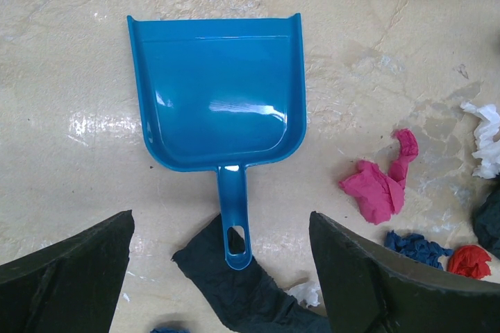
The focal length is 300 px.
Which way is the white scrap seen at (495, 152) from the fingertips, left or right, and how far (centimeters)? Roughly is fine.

Right 22 centimeters

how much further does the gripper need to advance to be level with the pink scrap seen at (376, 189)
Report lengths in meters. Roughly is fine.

0.06 meters

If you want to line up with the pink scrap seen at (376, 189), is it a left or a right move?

Right

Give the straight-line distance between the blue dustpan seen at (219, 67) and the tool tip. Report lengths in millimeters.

126 millimeters

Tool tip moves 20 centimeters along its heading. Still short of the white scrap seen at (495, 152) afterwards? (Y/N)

N

